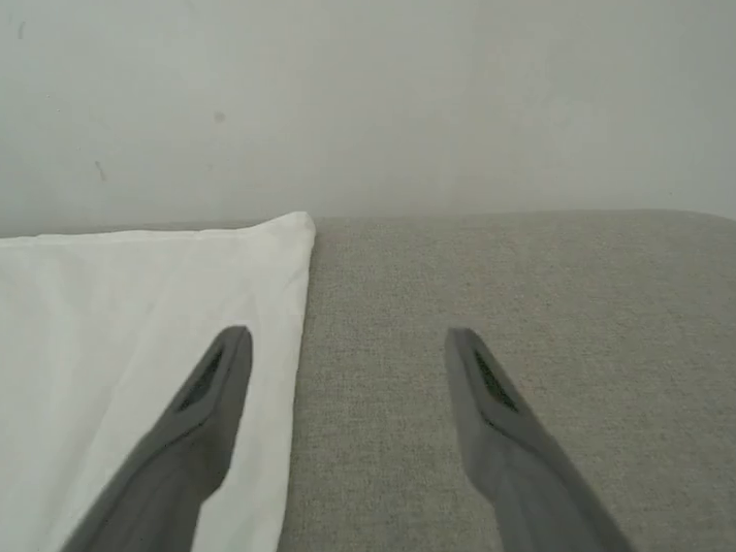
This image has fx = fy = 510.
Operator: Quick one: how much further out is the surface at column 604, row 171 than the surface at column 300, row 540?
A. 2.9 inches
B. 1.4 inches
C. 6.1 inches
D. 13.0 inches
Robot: D.
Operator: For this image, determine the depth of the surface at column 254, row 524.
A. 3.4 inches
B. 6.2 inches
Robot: B.
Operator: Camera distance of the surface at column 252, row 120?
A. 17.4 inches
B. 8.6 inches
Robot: A.
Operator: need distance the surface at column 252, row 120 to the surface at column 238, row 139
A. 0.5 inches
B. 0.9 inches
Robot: B.
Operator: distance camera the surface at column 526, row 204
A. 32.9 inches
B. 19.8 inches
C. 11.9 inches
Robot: B.
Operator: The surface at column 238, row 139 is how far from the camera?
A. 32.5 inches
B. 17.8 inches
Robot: B.
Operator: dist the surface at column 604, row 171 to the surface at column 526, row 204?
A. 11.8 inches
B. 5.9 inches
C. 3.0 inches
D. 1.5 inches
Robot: C.
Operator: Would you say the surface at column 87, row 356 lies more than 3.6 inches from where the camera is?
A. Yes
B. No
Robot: A.
